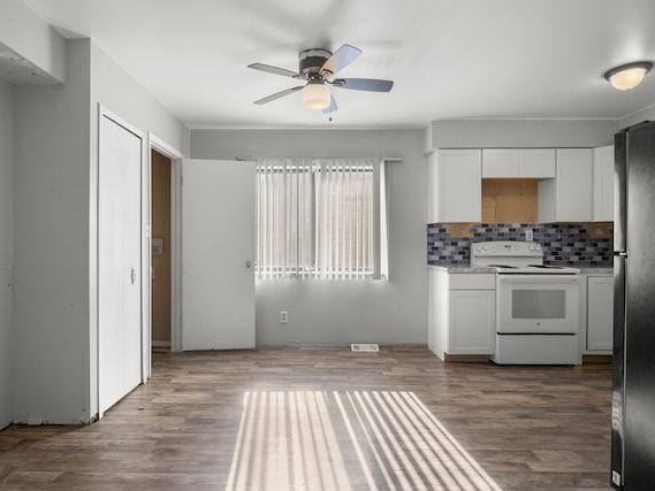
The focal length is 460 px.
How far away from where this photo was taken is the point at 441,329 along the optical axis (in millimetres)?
4604

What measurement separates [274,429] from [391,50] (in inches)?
99.2

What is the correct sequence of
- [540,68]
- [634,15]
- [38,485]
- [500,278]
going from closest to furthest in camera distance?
[38,485], [634,15], [540,68], [500,278]

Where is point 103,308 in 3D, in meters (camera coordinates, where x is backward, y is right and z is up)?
(-2.95, -1.47, -0.41)

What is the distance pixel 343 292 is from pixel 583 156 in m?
2.81

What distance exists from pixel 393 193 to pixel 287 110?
1517mm

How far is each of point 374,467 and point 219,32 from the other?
2589mm

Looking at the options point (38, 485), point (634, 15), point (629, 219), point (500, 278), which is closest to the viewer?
point (629, 219)

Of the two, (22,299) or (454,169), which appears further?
(454,169)

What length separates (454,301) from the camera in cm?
443

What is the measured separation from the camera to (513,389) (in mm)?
3662

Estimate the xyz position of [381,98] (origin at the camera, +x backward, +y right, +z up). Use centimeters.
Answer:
(-402, 47, 129)

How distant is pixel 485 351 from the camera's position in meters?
4.43

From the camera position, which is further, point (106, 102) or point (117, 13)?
point (106, 102)

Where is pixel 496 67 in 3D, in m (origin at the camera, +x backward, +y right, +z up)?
(-3.33, 1.21, 1.28)

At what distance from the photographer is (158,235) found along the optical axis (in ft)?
16.9

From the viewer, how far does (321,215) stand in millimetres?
4942

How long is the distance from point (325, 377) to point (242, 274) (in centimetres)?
147

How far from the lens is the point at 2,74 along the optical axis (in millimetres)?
2566

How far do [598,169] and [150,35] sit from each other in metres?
4.27

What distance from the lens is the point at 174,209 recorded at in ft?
15.4

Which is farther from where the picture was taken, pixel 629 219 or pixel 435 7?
pixel 435 7

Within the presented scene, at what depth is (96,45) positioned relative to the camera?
9.29 feet
